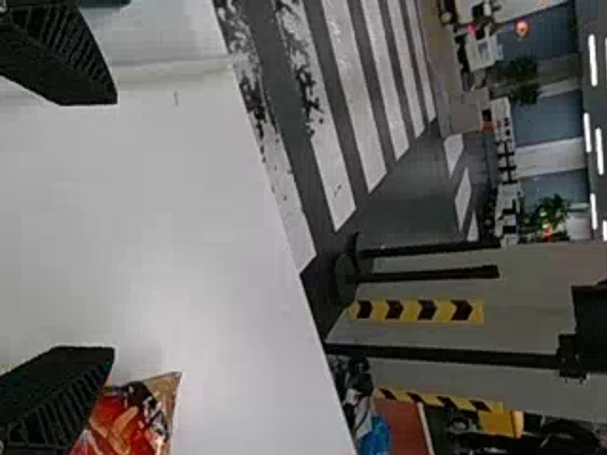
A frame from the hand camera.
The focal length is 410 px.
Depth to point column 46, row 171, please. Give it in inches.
Looks like 13 inches.

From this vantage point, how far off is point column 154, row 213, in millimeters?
Maybe 443 millimeters.

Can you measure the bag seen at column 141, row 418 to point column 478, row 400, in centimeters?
About 261 centimeters apart.

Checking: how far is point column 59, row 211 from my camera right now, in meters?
Roughly 0.35 meters from the viewpoint.

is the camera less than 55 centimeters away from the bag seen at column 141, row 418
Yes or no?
Yes.

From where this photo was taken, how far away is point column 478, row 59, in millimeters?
Roughly 8069 millimeters.

